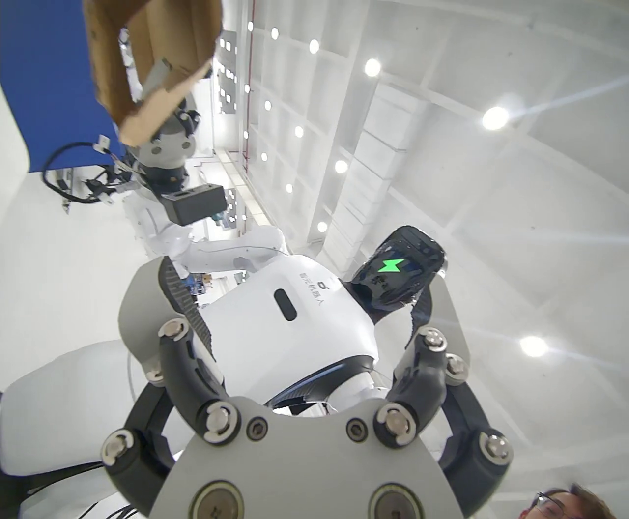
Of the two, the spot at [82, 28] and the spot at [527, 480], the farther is the spot at [527, 480].
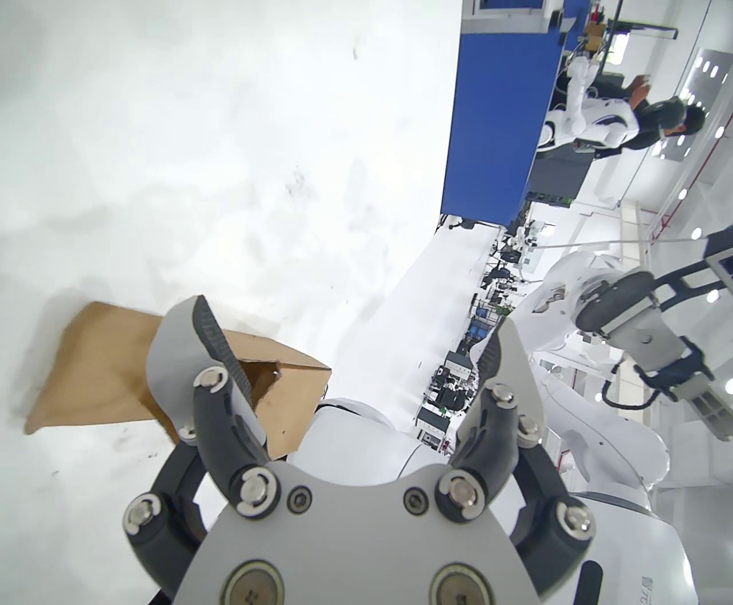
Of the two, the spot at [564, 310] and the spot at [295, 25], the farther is the spot at [564, 310].
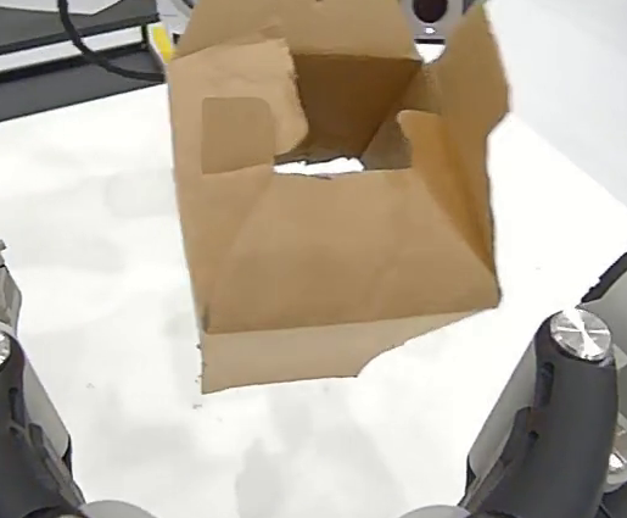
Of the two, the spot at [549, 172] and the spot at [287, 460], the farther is the spot at [549, 172].
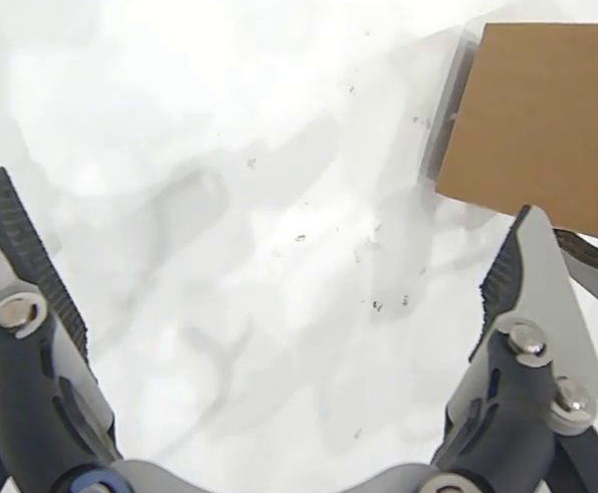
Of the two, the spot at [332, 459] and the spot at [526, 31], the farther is the spot at [332, 459].
